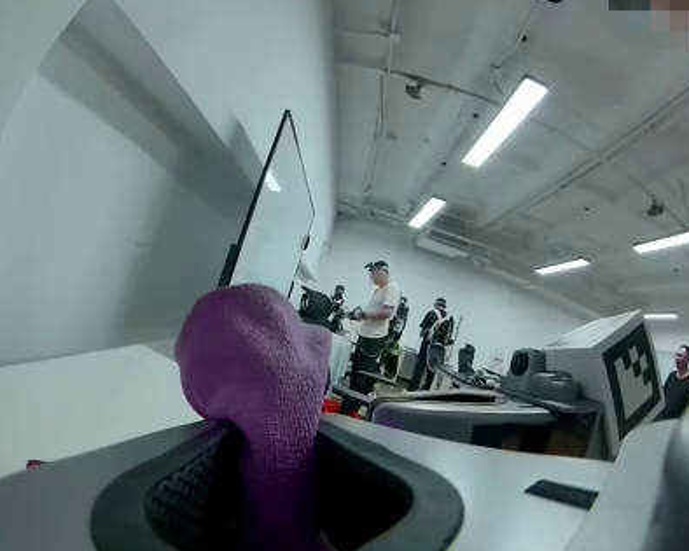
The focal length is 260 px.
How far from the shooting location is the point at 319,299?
1506 millimetres

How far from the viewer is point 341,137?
3185mm

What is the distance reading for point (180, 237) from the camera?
91.5cm

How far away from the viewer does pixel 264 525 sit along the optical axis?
0.073 metres

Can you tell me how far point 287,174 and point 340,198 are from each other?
148.94 inches

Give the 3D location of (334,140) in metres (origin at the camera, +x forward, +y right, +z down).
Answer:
(2.969, -0.055, -1.571)

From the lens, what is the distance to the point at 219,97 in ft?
2.227

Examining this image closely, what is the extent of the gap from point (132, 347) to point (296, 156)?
1.035 m

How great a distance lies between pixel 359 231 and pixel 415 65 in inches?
124.20

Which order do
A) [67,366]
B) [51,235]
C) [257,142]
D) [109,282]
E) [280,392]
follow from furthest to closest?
[257,142]
[109,282]
[51,235]
[67,366]
[280,392]

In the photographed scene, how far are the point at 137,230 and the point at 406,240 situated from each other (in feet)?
15.711

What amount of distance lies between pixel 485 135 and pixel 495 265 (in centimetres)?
358.1

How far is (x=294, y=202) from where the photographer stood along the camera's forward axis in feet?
4.509

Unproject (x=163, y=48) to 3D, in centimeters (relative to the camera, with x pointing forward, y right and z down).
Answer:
(39.7, -36.3, -53.2)

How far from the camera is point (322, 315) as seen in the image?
155.1 centimetres

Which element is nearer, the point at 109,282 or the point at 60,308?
the point at 60,308

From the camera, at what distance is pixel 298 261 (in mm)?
1940

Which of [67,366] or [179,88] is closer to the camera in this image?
[67,366]

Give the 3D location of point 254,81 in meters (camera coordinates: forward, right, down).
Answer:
(0.862, -0.303, -0.766)

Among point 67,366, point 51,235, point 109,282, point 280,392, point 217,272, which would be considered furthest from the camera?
point 217,272

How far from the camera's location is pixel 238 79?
0.750 metres

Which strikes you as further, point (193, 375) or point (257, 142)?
point (257, 142)

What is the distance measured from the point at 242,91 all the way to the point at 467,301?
202.25 inches
